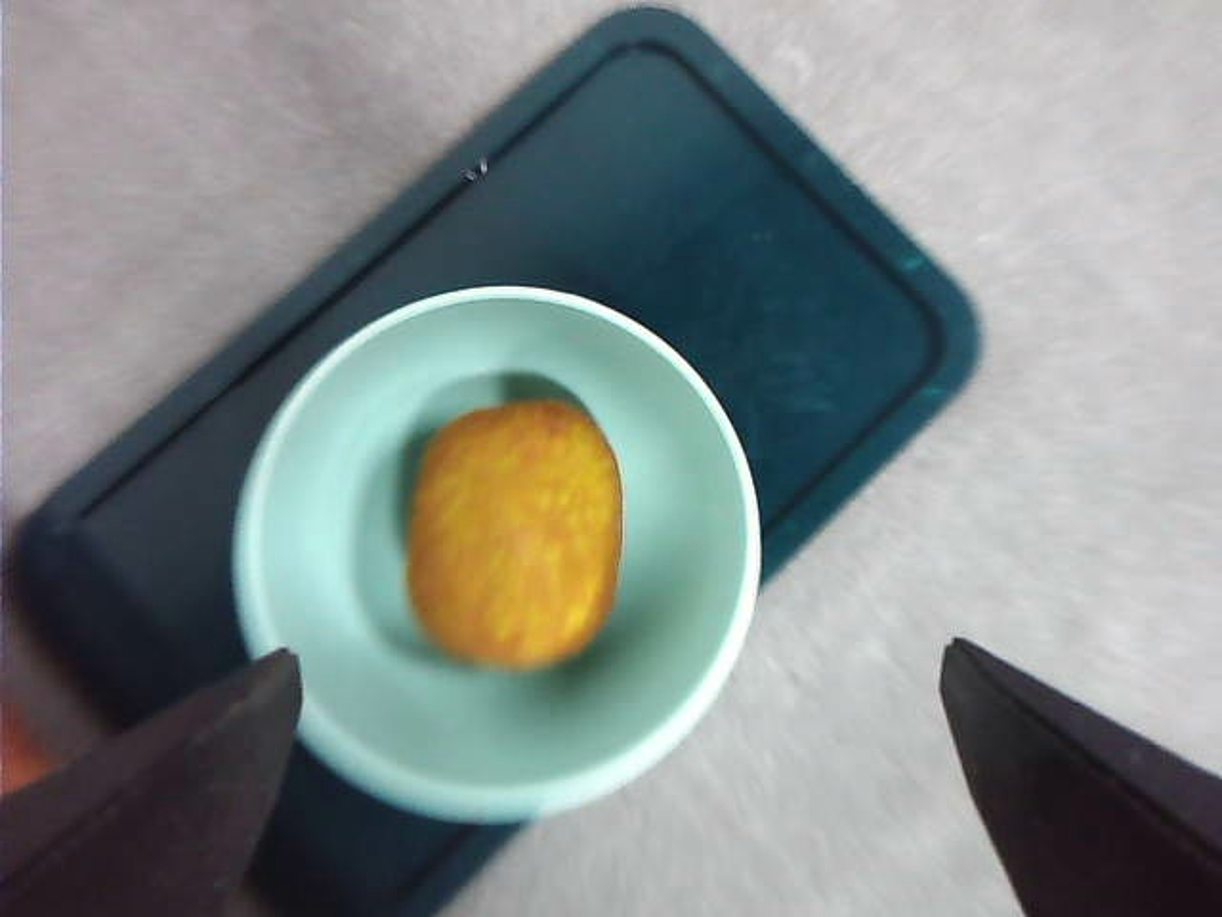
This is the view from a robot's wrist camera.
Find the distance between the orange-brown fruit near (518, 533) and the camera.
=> 0.216 metres.
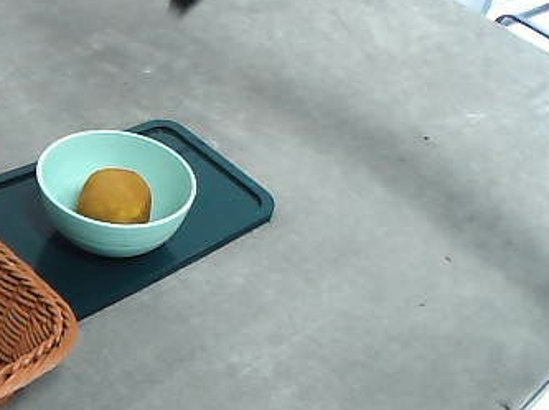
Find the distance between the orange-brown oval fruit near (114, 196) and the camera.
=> 0.563 metres.
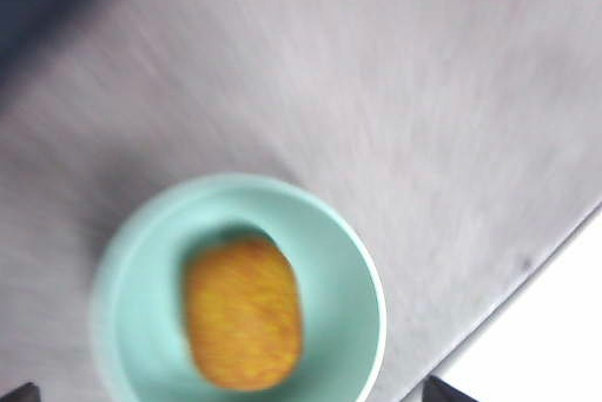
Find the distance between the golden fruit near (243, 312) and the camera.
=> 0.229 metres.
